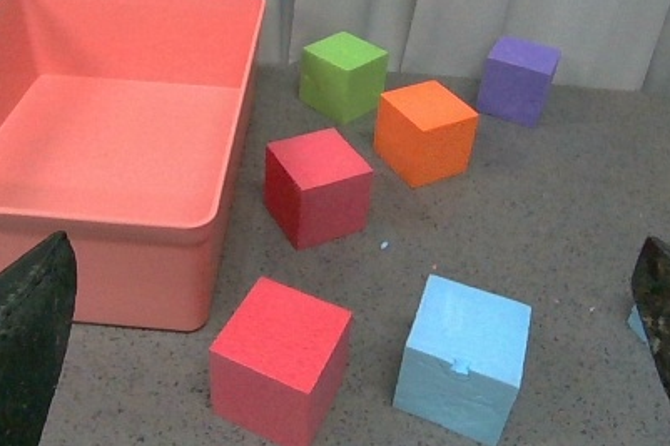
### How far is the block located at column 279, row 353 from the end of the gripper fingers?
26.5cm away.

